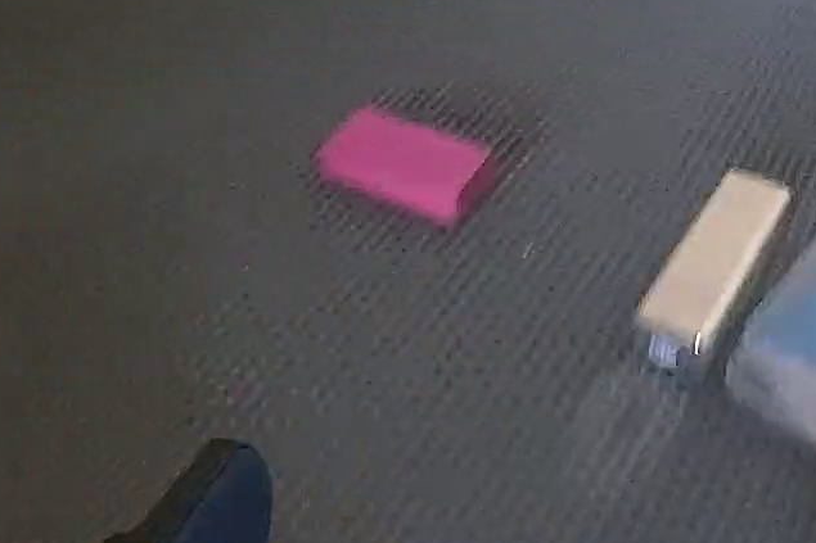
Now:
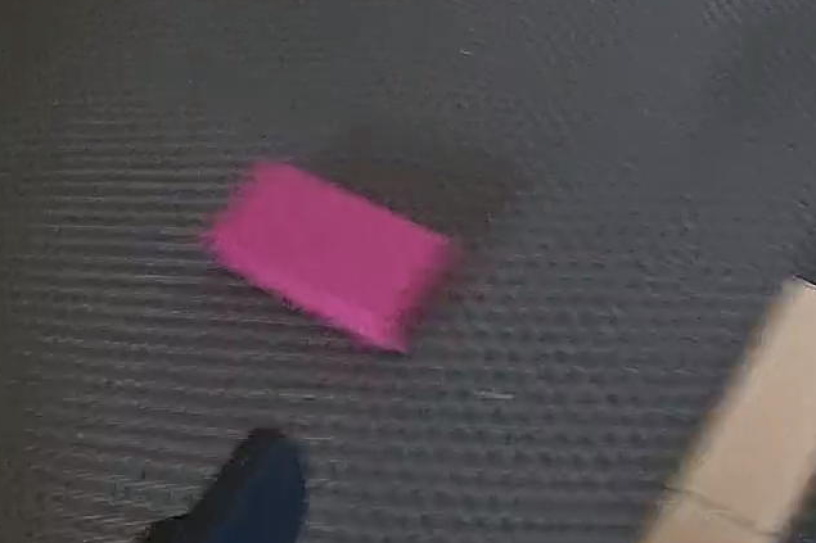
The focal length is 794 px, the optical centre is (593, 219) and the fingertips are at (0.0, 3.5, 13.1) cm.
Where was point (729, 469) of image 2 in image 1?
[686, 283]
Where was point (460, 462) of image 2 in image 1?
[501, 287]
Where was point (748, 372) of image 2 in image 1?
[698, 224]
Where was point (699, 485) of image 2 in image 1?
[669, 284]
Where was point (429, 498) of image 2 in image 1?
[480, 309]
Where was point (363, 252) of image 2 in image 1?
[431, 164]
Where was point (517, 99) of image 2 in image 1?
[545, 75]
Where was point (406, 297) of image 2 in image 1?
[463, 191]
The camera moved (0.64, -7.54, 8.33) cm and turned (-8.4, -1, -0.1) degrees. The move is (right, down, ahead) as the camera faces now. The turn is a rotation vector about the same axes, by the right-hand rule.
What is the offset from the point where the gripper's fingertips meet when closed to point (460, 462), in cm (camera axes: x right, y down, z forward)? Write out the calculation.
Match in image 1: (501, 287)
Lens distortion: small
With the camera's turn undone = (501, 287) rotated by (8.4, 1, 0.1) degrees = (515, 170)
Disparity in y = 170 − 462 = -292 px
Pixels from centre = 170 − 219 = -49 px
Depth = (focal length × move down − pixels from centre × move ahead) ÷ disparity = (794 × (-7.54) − (-49) × 8.33) ÷ (-292) = (-5986.76 − (-408.17)) ÷ (-292) = -5578.59 ÷ (-292) = 19.1 cm
Right of the camera ≈ -3.3 cm
Down from the camera ≈ 6.1 cm
Offset = (right, down, depth) − fingertips = (-3.3, 6.1, 19.1) − (0.0, 3.5, 13.1) = (-3.3, 2.6, 6.0) cm
Between the fingers? no
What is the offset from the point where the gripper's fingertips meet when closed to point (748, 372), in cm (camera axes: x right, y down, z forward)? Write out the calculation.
Match in image 1: (698, 224)
Lens distortion: small
With the camera's turn undone = (698, 224) rotated by (8.4, 1, 0.1) degrees = (713, 107)
Disparity in y = 107 − 372 = -265 px
Pixels from centre = 107 − 219 = -112 px
Depth = (focal length × move down − pixels from centre × move ahead) ÷ disparity = (794 × (-7.54) − (-112) × 8.33) ÷ (-265) = (-5986.76 − (-932.96)) ÷ (-265) = -5053.8 ÷ (-265) = 19.1 cm
Right of the camera = (x − centre x) × depth ÷ focal length = (748 − 593) × 19.1 ÷ 794 = 3.7 cm
Down from the camera = (y − centre y) × depth ÷ focal length = (372 − 219) × 19.1 ÷ 794 = 3.7 cm
Offset = (right, down, depth) − fingertips = (3.7, 3.7, 19.1) − (0.0, 3.5, 13.1) = (3.7, 0.2, 6.0) cm
Between the fingers? no
